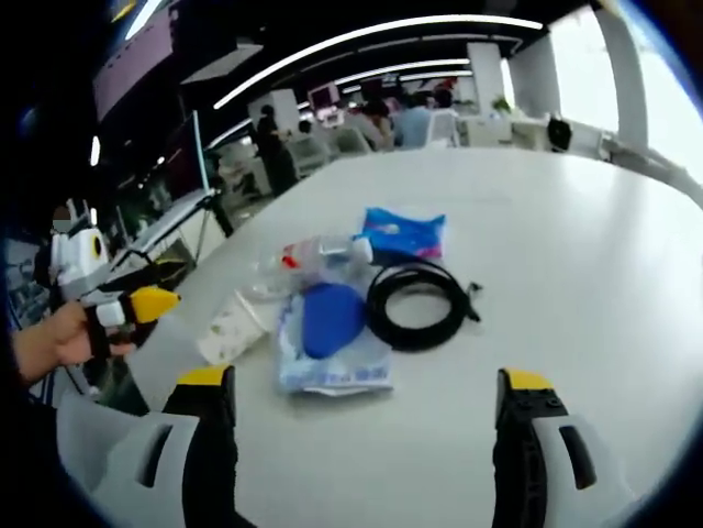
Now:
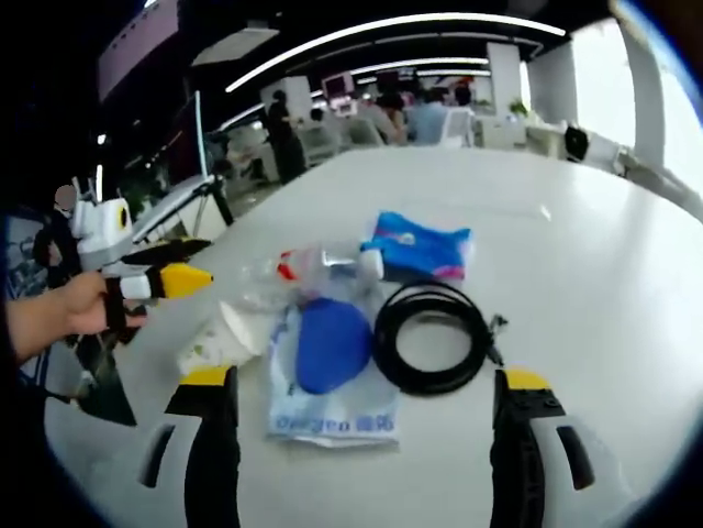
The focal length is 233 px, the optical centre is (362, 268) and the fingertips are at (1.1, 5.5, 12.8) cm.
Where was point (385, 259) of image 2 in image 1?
[373, 246]
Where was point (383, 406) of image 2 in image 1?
[378, 361]
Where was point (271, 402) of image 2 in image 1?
[281, 367]
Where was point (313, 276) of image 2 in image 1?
[313, 263]
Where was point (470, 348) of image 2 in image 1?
[450, 309]
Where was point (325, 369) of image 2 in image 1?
[327, 336]
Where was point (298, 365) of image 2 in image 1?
[303, 336]
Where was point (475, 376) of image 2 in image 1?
[456, 333]
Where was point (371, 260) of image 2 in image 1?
[362, 246]
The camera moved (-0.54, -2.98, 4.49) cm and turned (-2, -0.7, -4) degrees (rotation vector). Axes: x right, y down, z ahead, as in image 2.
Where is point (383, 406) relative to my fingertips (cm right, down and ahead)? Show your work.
Match in image 1: (378, 361)
Lens distortion: too large to triangulate
Depth ≈ 15.9 cm
Right of the camera ≈ 1.6 cm
Down from the camera ≈ 10.8 cm
From the fingertips = (right, down, depth) - fingertips = (1.6, 10.8, 15.9) - (1.1, 5.5, 12.8) = (0.5, 5.3, 3.1) cm
If I closed now, would that point be between the fingertips? no
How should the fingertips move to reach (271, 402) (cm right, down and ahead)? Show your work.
Match in image 1: (281, 367)
Lens distortion: too large to triangulate
Depth ≈ 16.3 cm
Right of the camera ≈ -7.7 cm
Down from the camera ≈ 11.4 cm
From the fingertips = (right, down, depth) - fingertips = (-7.7, 11.4, 16.3) - (1.1, 5.5, 12.8) = (-8.8, 5.9, 3.5) cm
If I closed now, would that point be between the fingertips? no
